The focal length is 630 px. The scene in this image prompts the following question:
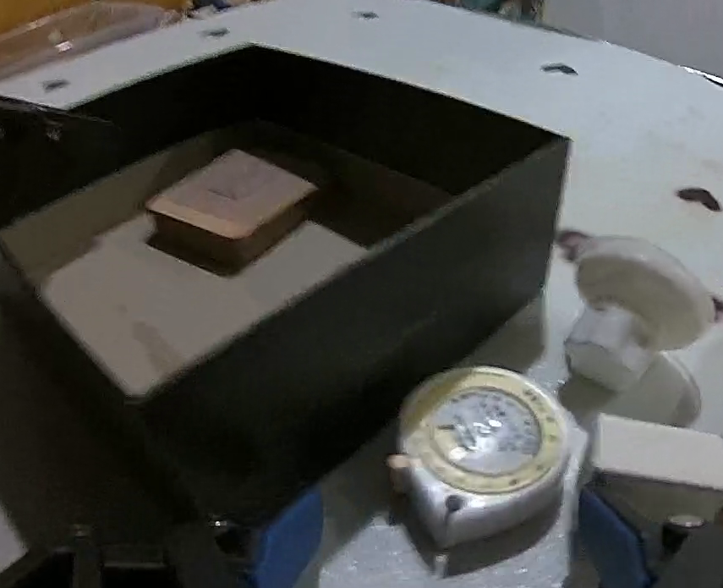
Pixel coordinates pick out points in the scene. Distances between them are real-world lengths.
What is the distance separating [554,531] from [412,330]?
2.90 inches

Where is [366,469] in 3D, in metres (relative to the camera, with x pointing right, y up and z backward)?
(0.001, -0.054, -0.190)

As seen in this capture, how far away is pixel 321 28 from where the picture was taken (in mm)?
610

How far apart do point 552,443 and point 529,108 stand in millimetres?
314

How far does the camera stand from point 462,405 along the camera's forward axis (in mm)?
188

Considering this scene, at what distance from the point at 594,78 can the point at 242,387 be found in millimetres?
454

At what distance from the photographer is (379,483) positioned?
186mm

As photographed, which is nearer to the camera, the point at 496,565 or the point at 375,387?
the point at 496,565

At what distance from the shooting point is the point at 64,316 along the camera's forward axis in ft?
0.83

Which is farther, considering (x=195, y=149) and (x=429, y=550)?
(x=195, y=149)

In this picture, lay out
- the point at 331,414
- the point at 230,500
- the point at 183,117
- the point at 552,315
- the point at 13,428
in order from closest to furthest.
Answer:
the point at 230,500
the point at 331,414
the point at 13,428
the point at 552,315
the point at 183,117

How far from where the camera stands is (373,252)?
160 mm

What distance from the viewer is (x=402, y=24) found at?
0.62 m

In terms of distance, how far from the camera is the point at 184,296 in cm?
25.9

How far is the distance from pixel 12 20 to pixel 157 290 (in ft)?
3.54

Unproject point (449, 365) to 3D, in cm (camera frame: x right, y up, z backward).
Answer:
(3.1, -2.5, -21.8)

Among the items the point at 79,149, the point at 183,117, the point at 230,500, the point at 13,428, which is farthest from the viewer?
the point at 183,117

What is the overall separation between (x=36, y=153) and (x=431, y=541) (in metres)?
0.23

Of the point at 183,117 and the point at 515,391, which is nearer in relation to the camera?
the point at 515,391

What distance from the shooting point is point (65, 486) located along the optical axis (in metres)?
0.19

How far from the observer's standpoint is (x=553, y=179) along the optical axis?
0.21 meters

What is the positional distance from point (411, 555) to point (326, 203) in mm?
186

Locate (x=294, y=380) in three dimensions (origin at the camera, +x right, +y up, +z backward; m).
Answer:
(-0.017, -0.021, -0.157)
